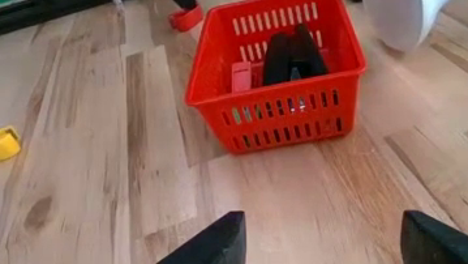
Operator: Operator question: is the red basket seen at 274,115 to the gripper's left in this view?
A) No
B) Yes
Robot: B)
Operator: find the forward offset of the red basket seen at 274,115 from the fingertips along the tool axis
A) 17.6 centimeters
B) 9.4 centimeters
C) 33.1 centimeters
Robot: A)
